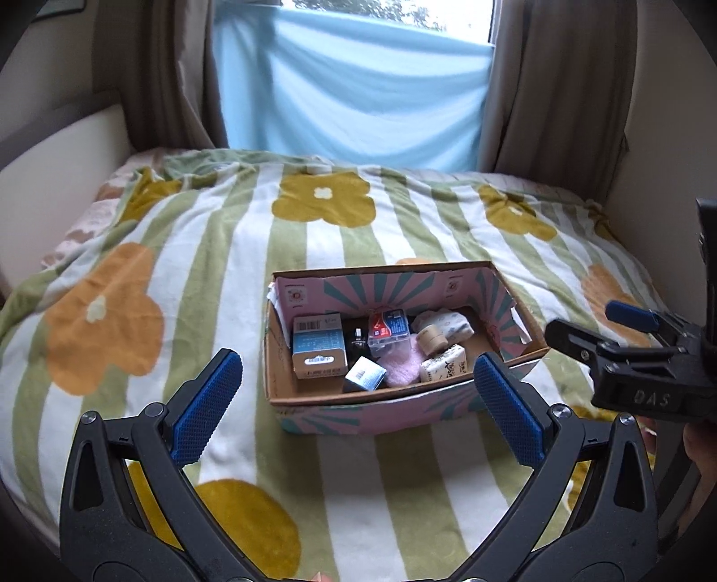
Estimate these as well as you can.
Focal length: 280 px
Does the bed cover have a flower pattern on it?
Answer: Yes, large flowers
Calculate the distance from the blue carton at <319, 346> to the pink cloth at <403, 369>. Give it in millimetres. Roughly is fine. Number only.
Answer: 113
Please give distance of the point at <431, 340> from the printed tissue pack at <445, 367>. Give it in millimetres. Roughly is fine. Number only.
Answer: 42
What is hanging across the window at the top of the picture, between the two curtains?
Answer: A light blue cloth
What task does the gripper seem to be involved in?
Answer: It seems to be picking up or sorting small items in an open box on a bed.
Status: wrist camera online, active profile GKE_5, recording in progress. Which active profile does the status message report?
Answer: GKE_5
